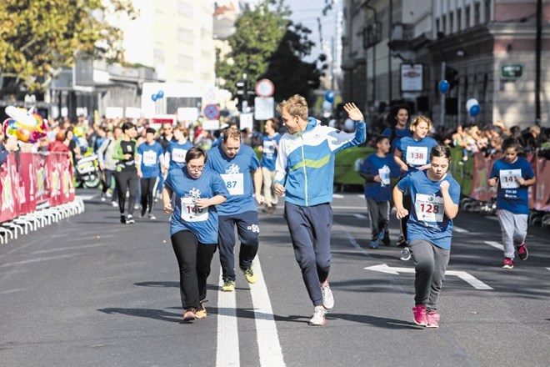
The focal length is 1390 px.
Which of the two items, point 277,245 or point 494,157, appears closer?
point 277,245

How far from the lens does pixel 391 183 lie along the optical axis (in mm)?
18531

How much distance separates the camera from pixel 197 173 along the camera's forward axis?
1105 cm

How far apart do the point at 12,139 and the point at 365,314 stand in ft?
34.3

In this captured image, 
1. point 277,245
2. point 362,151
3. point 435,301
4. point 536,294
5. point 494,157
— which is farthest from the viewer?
point 362,151

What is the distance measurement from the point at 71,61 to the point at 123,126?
2340cm

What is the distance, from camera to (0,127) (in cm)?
2052

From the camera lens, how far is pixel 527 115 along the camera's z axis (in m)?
46.5

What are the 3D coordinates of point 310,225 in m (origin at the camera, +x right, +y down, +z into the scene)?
(0.28, 0.33, 10.81)

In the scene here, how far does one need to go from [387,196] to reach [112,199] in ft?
42.6

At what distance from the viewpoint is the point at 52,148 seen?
30.3m

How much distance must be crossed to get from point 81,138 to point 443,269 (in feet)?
108

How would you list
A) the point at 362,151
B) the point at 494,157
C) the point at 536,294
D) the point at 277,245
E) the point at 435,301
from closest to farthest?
the point at 435,301
the point at 536,294
the point at 277,245
the point at 494,157
the point at 362,151

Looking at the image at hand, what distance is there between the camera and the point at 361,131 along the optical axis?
10.7 meters

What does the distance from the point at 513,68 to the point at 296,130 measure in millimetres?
36090

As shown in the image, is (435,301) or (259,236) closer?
(435,301)

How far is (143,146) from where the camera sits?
2538cm

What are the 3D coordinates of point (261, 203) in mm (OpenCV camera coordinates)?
(-130, 185, 13148)

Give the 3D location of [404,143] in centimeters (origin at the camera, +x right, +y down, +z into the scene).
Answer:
(149, -45, 1596)

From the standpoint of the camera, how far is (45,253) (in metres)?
18.0

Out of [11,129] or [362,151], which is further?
[362,151]

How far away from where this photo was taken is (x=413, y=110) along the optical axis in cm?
6662

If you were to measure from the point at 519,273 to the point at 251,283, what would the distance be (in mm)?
3352
